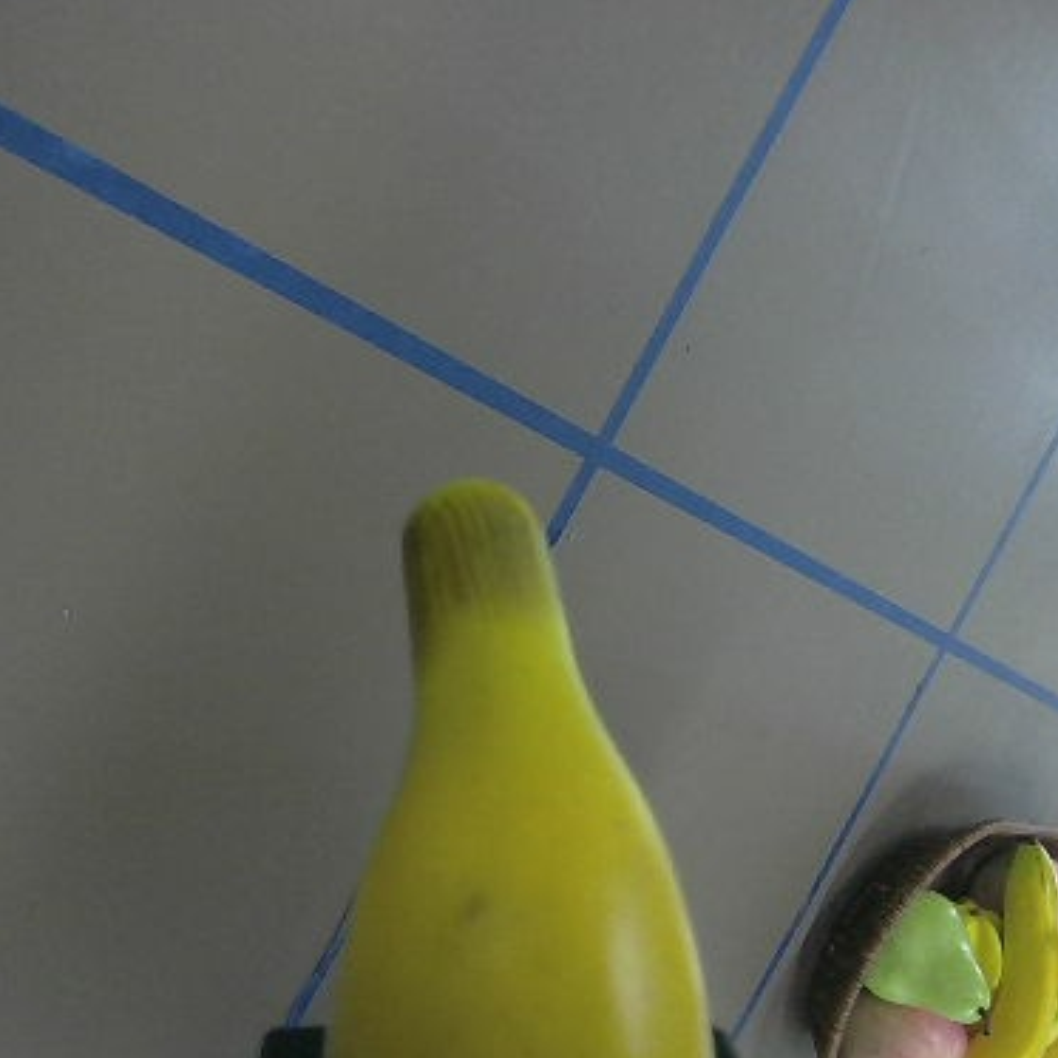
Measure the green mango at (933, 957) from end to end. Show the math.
Real size ~ 6.9 cm
Endpoints: (890, 936), (989, 985)
Size in the image = sqrt((989 - 890)**2 + (985 - 936)**2) = 110 px
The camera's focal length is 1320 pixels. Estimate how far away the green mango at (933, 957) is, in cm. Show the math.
Depth = focal length * real size / size in the image = 1320 * 6.9 / 110 = 82.8 cm
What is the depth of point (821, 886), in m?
0.826
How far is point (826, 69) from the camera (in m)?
0.555
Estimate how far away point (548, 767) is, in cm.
14.3
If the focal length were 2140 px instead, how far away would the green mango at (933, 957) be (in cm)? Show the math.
Depth = focal length * real size / size in the image = 2140 * 6.9 / 110 = 134.2 cm
